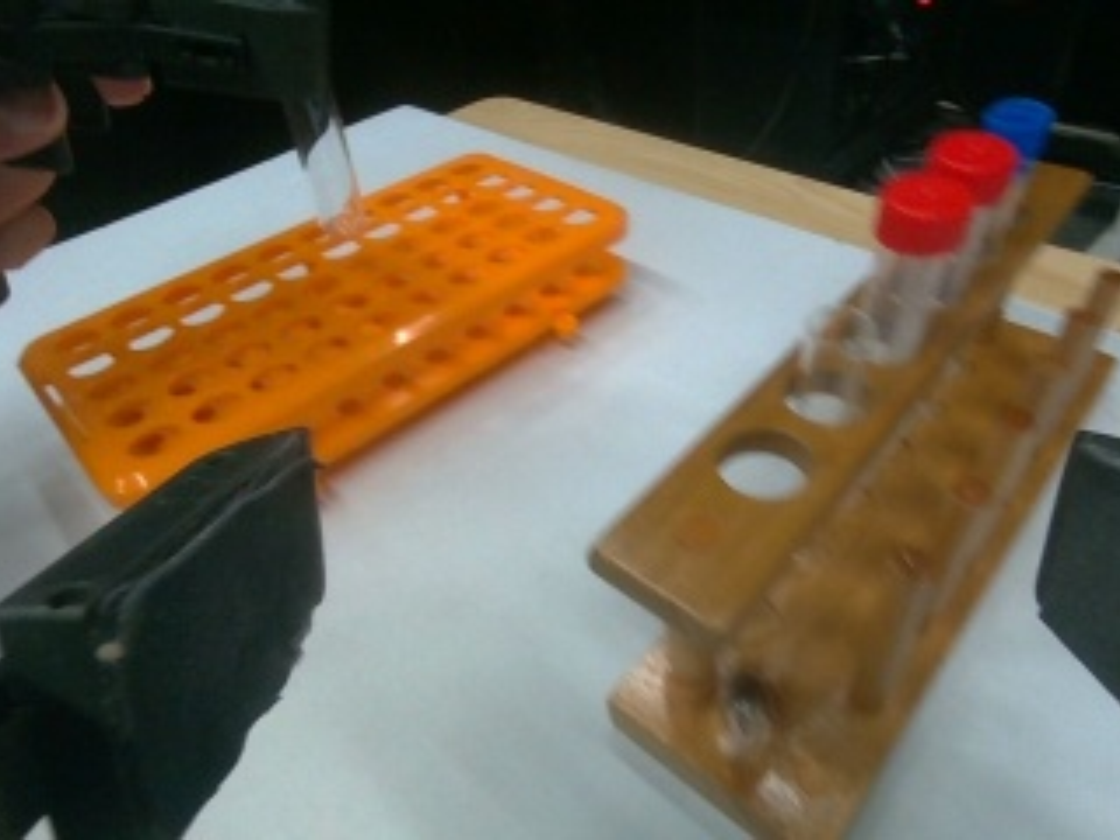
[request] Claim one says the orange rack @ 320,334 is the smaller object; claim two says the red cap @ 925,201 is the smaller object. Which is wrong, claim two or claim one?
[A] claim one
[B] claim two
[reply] [A]
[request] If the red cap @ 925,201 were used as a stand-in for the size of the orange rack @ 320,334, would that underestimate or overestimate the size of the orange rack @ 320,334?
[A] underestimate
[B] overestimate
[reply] [A]
